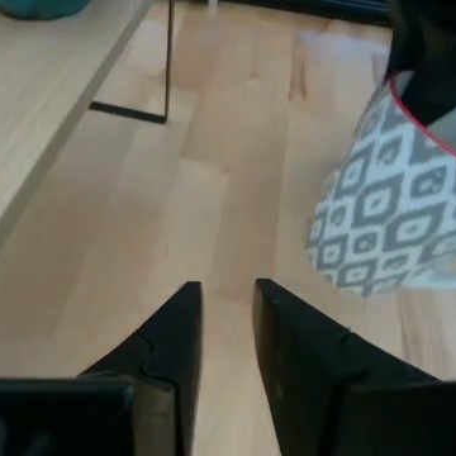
After spinning the image half a turn, is the mug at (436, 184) on the right-hand side? No
Should someone behind the camera, looking the same way, grab the mug with their right or left hand if they want to reach across their body? Left
